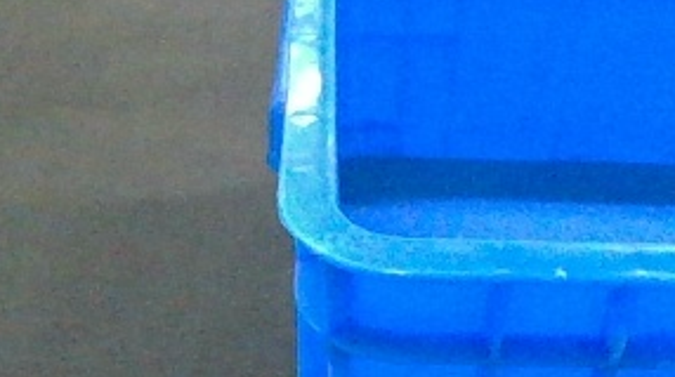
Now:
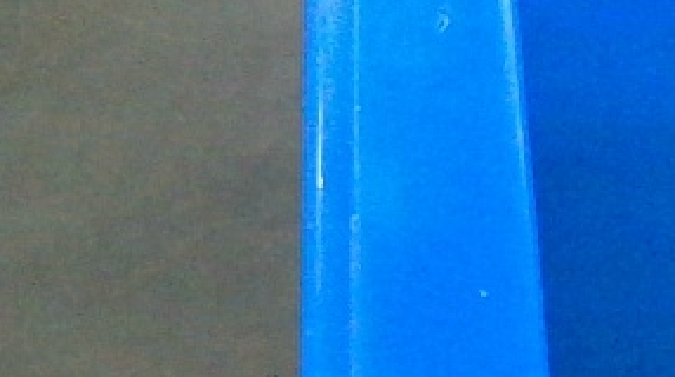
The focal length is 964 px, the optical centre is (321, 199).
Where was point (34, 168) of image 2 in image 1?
[166, 31]
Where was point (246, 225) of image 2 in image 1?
hidden
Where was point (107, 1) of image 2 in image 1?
out of view
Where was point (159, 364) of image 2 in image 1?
hidden
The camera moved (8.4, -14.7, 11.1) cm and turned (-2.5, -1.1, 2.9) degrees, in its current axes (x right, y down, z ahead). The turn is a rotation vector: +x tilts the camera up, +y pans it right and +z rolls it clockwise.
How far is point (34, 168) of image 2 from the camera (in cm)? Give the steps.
Same point in image 1: (166, 31)
Lens distortion: small
Corrected for the turn = (166, 31) rotated by (2.5, 1.1, -2.9) degrees = (174, -4)
Disparity in y = -4 − 168 = -172 px
Pixels from centre = -4 − 199 = -203 px
Depth = (focal length × move down − pixels from centre × move ahead) / disparity = (964 × (-14.7) − (-203) × 11.1) / (-172) = (-14170.8 − (-2253.3)) / (-172) = -11917.5 / (-172) = 69.3 cm
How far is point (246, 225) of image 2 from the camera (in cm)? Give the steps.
Same point in image 1: hidden, so can't triangulate
Depth ≈ 61.5 cm
